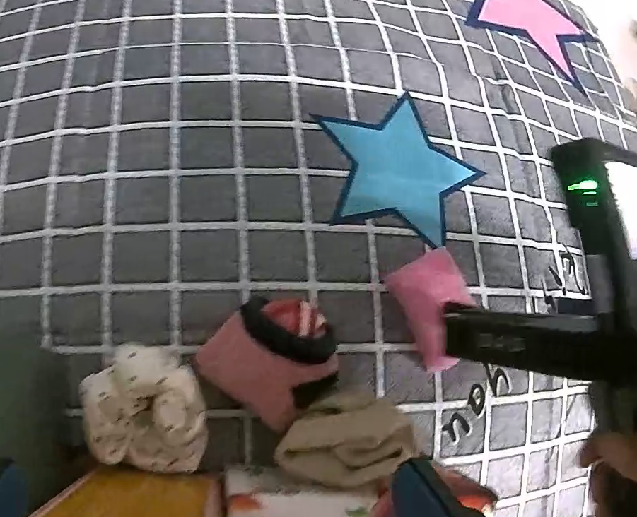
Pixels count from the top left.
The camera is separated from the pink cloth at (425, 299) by 26 centimeters.
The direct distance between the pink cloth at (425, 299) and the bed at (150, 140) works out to 20 centimeters.
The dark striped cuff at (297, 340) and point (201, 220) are 10 centimeters apart.
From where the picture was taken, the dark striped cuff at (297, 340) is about 22 centimeters away.
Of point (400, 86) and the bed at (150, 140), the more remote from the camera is point (400, 86).
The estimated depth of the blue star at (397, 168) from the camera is 31 centimeters.
